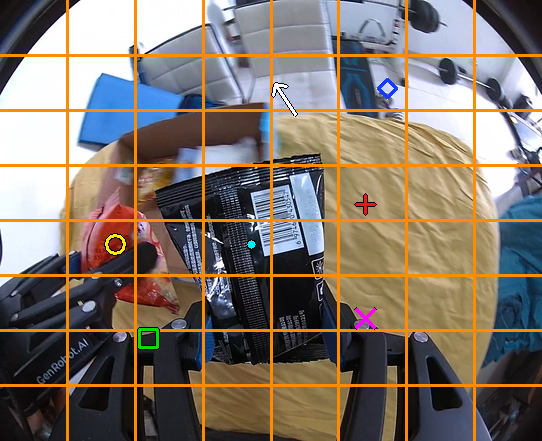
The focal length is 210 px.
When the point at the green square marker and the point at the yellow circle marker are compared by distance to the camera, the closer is the point at the green square marker.
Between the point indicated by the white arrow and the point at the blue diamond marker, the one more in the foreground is the point indicated by the white arrow.
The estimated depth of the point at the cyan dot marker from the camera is 9cm.
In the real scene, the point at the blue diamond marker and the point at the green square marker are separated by 185cm, point to point.
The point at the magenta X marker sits 27cm from the camera.
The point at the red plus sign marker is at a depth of 31cm.
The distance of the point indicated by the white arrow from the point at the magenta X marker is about 98cm.
